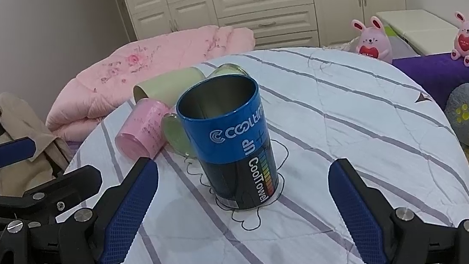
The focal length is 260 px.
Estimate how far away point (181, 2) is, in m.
2.080
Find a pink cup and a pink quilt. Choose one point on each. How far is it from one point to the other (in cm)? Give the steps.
Pink cup: pixel (141, 136), depth ≈ 29.8 cm
Pink quilt: pixel (103, 87), depth ≈ 104.3 cm
Difference across the image ≈ 49.4 cm
Depth difference = 104.3 - 29.8 = 74.5 cm
Total distance = √(difference across the image² + depth difference²) = √(49.4² + 74.5²) = 89.4 cm
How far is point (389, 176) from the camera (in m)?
0.213
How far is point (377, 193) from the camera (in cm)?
8.4
